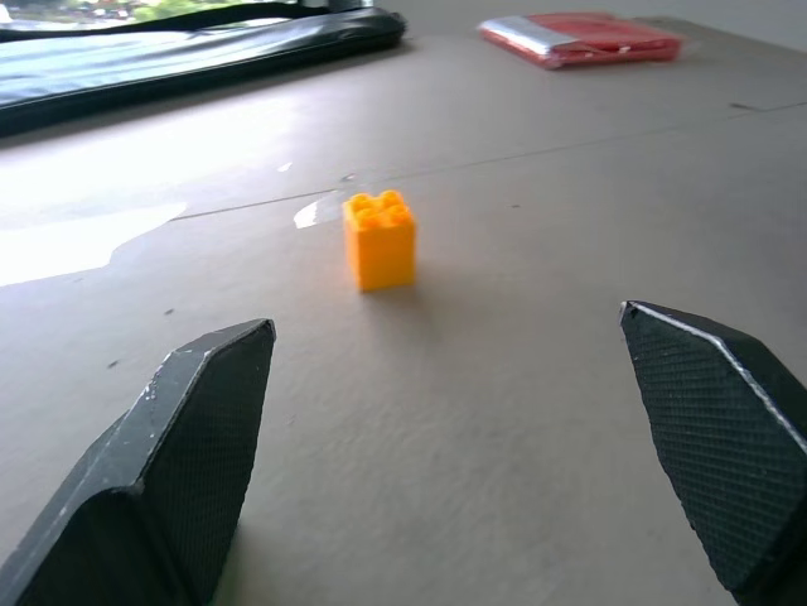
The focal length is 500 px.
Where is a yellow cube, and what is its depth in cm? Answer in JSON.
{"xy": [380, 239], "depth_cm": 23.2}
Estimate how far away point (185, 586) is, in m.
0.064
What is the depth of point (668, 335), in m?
0.084
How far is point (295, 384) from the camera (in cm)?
19.7
